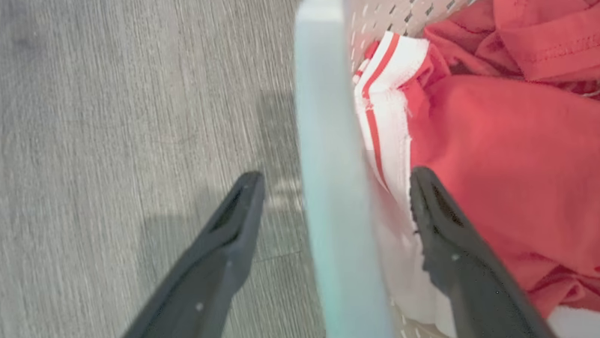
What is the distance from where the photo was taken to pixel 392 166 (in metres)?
0.160

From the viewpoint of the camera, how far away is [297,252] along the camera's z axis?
22.9 centimetres

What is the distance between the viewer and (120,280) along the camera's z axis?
23.4 centimetres

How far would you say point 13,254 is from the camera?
0.239 metres

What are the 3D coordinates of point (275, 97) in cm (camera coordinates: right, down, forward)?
(-1.5, -4.5, 22.9)

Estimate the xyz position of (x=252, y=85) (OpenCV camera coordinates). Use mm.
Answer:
(-29, -52, 230)

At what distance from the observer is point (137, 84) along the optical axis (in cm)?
23.4

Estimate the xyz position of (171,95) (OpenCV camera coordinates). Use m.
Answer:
(-0.078, -0.045, 0.233)

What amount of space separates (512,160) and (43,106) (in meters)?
0.268

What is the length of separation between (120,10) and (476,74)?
216 mm

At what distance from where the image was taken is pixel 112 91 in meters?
0.235

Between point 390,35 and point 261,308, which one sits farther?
point 261,308

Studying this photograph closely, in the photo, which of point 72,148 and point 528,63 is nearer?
point 528,63

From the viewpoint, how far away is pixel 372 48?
0.548ft

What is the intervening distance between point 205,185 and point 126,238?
5.5cm

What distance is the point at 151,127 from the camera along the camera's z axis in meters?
0.234

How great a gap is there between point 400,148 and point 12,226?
9.14 inches

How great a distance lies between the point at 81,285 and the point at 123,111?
105 mm

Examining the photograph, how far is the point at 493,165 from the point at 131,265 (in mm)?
208

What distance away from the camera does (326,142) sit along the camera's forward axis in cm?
7.3

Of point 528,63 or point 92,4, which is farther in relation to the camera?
point 92,4
